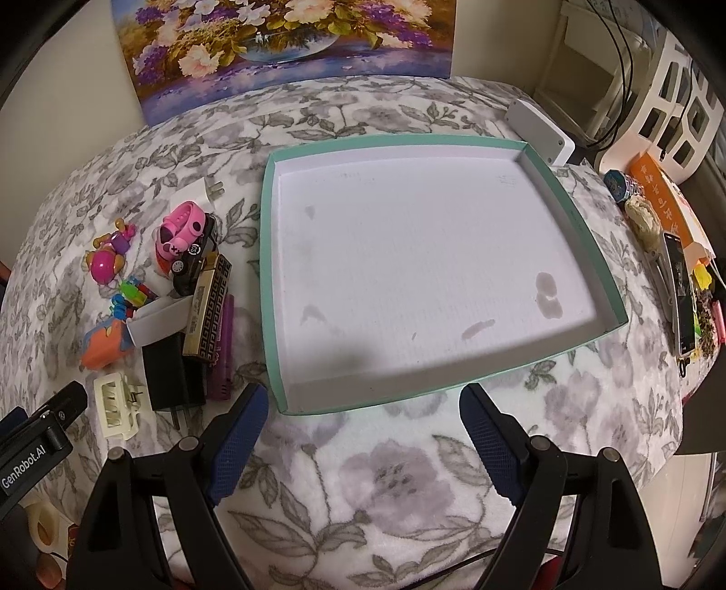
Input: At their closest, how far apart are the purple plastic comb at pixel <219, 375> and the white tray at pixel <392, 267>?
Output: 3.1 cm
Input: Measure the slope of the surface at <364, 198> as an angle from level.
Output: 0 deg
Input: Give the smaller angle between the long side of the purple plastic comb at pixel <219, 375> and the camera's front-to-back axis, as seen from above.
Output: 2 deg
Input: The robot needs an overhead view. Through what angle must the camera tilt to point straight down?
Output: 24 deg
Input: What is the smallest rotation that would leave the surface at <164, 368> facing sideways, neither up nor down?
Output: 82 deg
